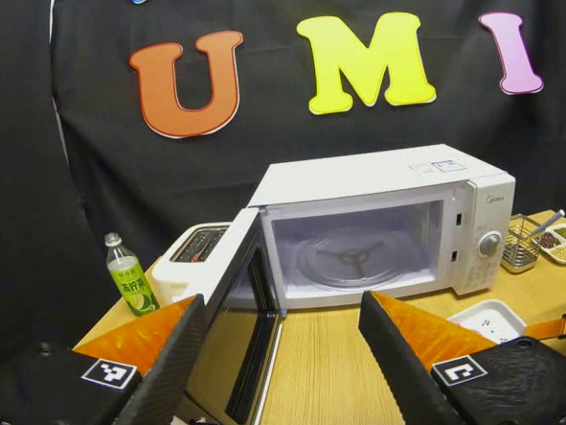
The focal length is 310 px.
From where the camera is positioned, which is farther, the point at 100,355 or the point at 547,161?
the point at 547,161

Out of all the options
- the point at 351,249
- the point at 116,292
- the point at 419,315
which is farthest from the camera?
the point at 116,292

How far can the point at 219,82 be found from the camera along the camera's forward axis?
26.26 inches

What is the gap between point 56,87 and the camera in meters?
0.590

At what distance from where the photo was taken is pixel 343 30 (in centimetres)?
62.0

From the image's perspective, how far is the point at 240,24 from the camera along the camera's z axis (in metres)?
0.616

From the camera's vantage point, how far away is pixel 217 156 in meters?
0.728

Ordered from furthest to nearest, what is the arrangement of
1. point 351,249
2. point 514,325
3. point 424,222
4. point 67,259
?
point 67,259
point 351,249
point 424,222
point 514,325

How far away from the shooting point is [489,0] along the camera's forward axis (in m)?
0.521

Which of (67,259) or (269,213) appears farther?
(67,259)

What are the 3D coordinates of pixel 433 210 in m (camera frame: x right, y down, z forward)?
(0.235, 0.003, 0.441)

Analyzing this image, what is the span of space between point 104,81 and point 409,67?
2.611ft

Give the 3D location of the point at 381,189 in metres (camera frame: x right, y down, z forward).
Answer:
(0.131, -0.032, 0.391)

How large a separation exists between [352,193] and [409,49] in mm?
547

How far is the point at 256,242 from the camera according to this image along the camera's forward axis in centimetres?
38.7

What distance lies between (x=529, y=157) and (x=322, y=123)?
0.653m

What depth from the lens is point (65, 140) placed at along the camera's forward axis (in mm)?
655

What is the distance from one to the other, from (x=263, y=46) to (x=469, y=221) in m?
0.627

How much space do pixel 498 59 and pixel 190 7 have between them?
0.861 metres

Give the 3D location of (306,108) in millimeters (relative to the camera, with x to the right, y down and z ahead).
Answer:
(58, -284, 702)

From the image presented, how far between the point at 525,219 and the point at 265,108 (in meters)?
0.667

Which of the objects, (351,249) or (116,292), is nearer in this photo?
(351,249)

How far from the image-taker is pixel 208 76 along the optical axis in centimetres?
66.0
